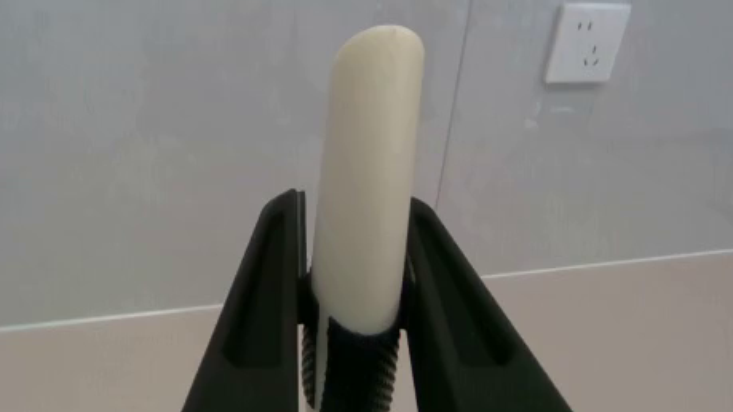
viewer distance to pixel column 569, row 307	720 millimetres.
pixel column 77, row 146 camera range	477 millimetres.
closer one (pixel column 69, row 321, pixel column 516, row 91)	Pixel column 69, row 321.
